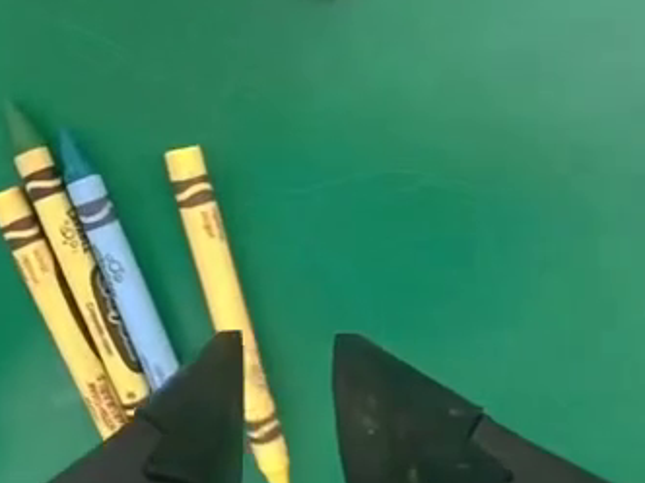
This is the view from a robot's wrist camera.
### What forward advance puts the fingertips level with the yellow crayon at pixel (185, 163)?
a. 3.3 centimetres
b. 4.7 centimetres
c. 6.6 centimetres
b

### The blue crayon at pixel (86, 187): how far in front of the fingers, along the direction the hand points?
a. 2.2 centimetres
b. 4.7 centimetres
b

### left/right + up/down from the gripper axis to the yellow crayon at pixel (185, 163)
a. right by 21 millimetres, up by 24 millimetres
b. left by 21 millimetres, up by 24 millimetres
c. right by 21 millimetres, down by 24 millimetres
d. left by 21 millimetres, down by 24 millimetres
b

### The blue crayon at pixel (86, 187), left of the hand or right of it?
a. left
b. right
a

